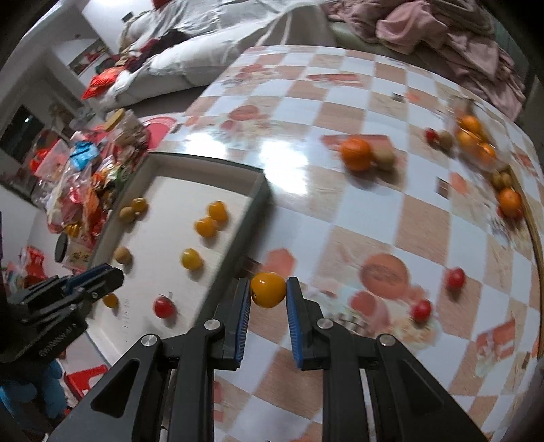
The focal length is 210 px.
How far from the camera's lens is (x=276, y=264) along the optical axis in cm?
20.2

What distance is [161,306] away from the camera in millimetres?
189

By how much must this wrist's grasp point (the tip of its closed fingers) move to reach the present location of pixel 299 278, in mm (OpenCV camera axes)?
(29, 7, 62)

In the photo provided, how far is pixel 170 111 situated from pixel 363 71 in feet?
5.196

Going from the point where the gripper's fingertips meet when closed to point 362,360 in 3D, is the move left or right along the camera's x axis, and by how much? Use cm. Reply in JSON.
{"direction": "right", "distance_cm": 3.4}

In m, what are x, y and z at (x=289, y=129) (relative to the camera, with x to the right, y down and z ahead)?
(0.031, -0.140, 0.259)

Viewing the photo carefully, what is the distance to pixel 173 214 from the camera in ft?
0.827

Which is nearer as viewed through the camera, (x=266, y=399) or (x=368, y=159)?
(x=266, y=399)

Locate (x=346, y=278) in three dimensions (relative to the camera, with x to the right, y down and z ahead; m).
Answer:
(0.074, 0.043, 0.180)

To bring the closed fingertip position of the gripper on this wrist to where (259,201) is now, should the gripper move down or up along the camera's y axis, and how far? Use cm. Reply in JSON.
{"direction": "up", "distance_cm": 6.7}

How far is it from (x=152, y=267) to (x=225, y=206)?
0.121 m

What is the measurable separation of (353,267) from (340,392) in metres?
0.153

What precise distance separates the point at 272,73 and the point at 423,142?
306mm

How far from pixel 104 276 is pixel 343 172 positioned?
0.261 metres

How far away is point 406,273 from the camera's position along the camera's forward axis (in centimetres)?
16.5

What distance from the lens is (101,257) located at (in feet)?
0.798

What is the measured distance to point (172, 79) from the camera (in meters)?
1.102

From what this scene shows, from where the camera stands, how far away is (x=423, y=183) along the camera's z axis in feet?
0.617

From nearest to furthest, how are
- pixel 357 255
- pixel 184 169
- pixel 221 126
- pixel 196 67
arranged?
pixel 357 255 < pixel 184 169 < pixel 221 126 < pixel 196 67

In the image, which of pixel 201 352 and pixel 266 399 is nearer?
pixel 201 352

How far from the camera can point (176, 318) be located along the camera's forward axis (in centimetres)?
20.0

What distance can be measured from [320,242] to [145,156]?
0.924 ft

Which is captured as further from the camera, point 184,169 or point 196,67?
point 196,67

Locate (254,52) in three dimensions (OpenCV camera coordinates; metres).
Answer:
(-0.031, -0.459, 0.386)

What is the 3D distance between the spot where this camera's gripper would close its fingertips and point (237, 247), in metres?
0.077

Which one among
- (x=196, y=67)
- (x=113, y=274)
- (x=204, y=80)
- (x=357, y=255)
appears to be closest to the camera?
(x=113, y=274)

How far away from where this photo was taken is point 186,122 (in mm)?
330
